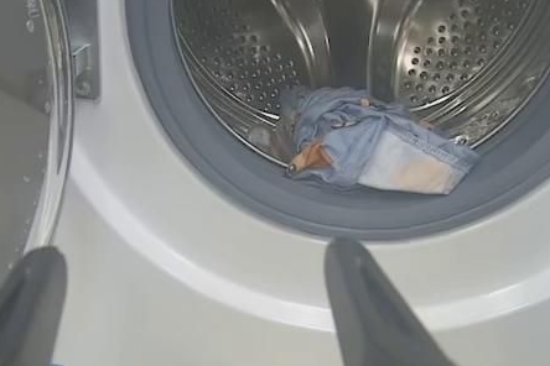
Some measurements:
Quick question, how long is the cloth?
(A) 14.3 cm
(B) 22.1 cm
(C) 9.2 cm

A

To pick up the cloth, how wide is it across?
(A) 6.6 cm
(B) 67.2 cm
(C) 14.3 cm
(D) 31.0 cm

A

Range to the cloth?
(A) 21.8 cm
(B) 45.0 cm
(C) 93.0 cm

B

